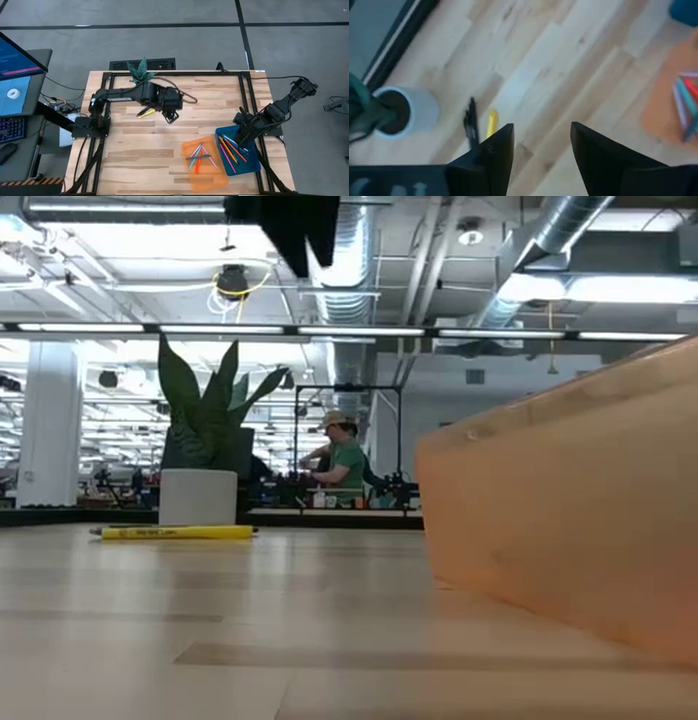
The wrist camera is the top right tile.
Measured at the fingertips, my distance to the yellow pencil at (491, 123) is 258 millimeters.
Measured at the fingertips, my distance to the black pen at (470, 123) is 283 millimeters.
